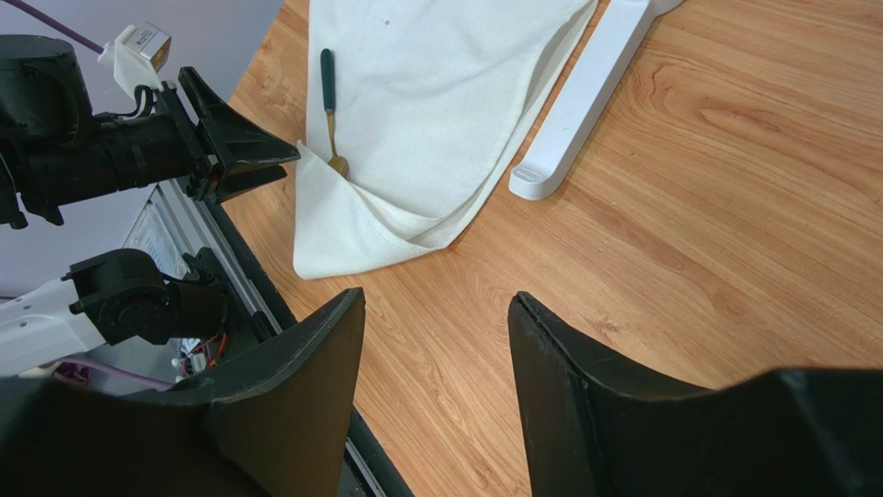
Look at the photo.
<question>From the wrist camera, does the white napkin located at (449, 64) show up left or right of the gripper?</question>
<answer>Right</answer>
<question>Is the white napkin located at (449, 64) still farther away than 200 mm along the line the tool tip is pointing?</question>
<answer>Yes</answer>
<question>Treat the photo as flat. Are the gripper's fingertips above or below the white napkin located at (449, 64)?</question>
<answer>Below</answer>
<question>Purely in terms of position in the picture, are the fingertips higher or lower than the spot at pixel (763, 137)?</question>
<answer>Lower</answer>
